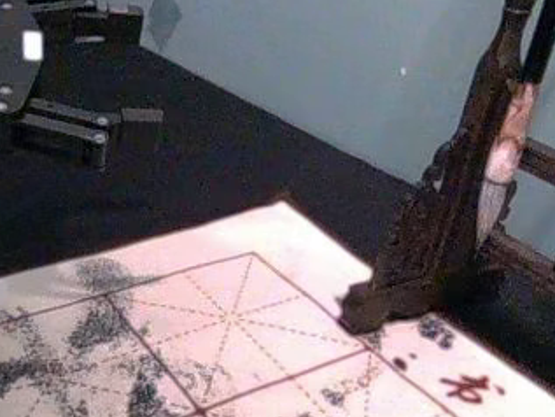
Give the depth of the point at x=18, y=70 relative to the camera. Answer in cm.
About 28.3 cm
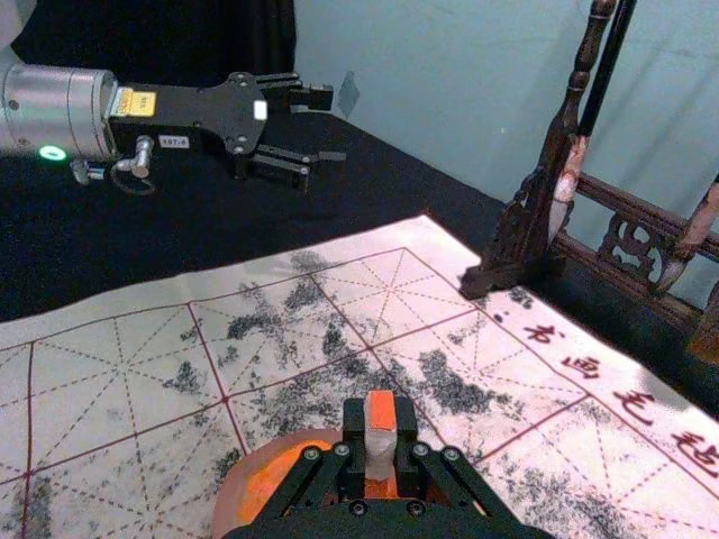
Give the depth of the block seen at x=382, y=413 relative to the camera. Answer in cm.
About 14.6 cm
